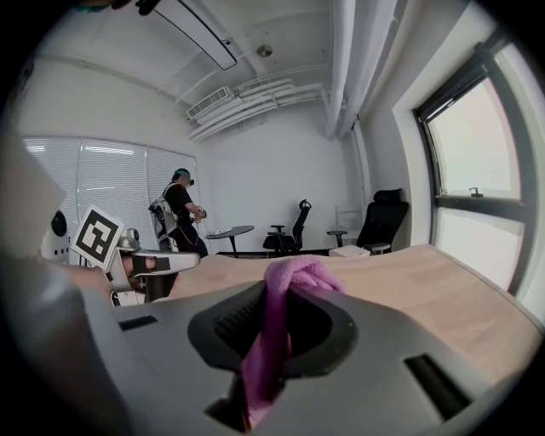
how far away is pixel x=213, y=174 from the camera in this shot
263.8 centimeters, roughly.
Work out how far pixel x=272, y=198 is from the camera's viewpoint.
The camera is 232.7 centimeters from pixel x=272, y=198.
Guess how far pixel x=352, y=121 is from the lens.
127.0 centimeters or so.
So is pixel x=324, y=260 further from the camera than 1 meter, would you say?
No.
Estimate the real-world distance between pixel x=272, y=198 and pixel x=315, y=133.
Approximately 140.0 centimeters.
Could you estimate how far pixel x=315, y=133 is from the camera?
Maybe 194.5 centimeters.
